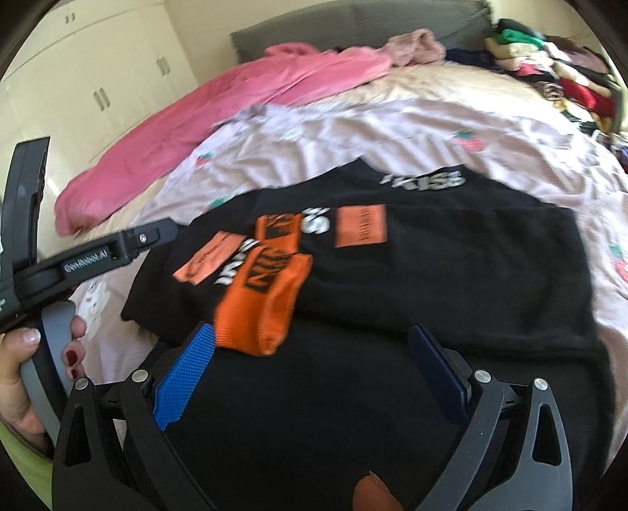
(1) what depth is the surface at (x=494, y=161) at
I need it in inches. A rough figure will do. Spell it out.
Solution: nine inches
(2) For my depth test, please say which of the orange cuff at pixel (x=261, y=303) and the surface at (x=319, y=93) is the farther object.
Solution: the surface at (x=319, y=93)
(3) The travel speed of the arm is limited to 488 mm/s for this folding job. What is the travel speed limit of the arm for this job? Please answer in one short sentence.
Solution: The travel speed limit is 488 mm/s.
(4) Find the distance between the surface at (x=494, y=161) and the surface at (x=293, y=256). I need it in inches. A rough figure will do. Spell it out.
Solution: twelve inches
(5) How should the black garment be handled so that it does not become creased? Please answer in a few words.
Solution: Grip gently and lay flat.
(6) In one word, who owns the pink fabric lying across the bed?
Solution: Unknown
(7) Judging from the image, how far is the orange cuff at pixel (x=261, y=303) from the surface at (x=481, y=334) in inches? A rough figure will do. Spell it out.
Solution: six inches
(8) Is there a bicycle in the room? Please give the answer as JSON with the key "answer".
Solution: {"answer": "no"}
